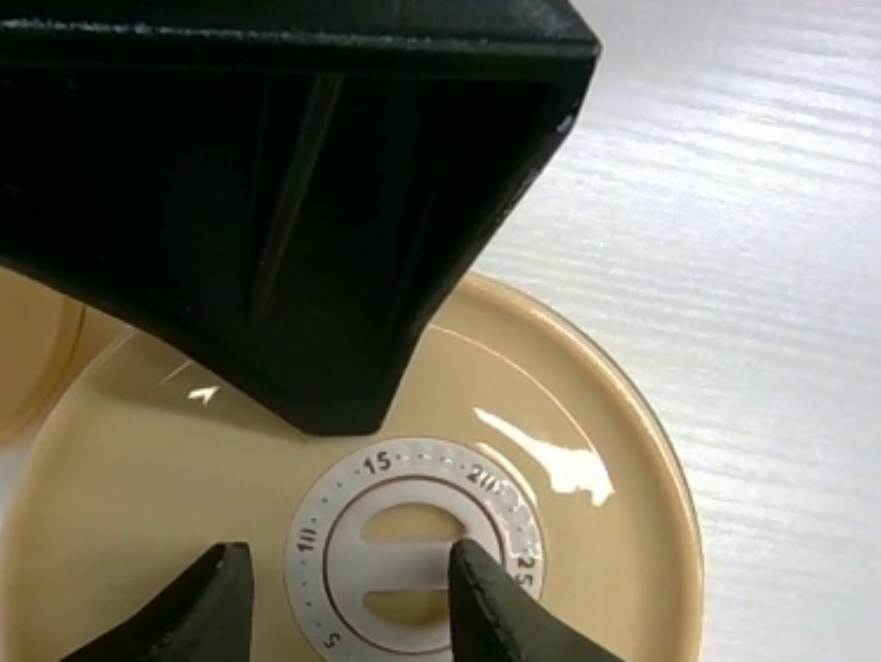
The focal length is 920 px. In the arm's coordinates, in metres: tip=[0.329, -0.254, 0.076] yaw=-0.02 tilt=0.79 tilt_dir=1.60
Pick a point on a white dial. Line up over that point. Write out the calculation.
White dial: pixel (338, 568)
Going straight down, the gripper lands at: (343, 563)
Error right in the image: about -0.001 m
Error up in the image: about -0.001 m
Image right, in the arm's axes = (cos(yaw), sin(yaw)) = (cos(-0.02), sin(-0.02)) = (1.000, -0.020)
Image up, in the arm's axes = (-sin(yaw), cos(yaw)) = (0.020, 1.000)
Move = error right * image right + error up * image up = -0.001 * (1.000, -0.020) + (-0.001) * (0.020, 1.000) = (-0.001, -0.001) m
Goal = tip + move = (0.329, -0.254) + (-0.001, -0.001) = (0.328, -0.255) m
Distance to move = sqrt((-0.001)^2 + (-0.001)^2) = 0.001 m
Already lined up (within 0.02 m)? 0.001 < 0.02, so yes
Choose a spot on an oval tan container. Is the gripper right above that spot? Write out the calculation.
Oval tan container: pixel (517, 439)
Going straight down, the gripper lands at: (343, 563)
Error right in the image: about 0.028 m
Error up in the image: about 0.021 m
Image right, in the arm's axes = (cos(yaw), sin(yaw)) = (cos(-0.02), sin(-0.02)) = (1.000, -0.020)
Image up, in the arm's axes = (-sin(yaw), cos(yaw)) = (0.020, 1.000)
Move = error right * image right + error up * image up = 0.028 * (1.000, -0.020) + 0.021 * (0.020, 1.000) = (0.028, 0.020) m
Goal = tip + move = (0.329, -0.254) + (0.028, 0.020) = (0.357, -0.234) m
Distance to move = sqrt(0.028^2 + 0.020^2) = 0.034 m
Lined up (within 0.02 m)? 0.034 >= 0.02, so no
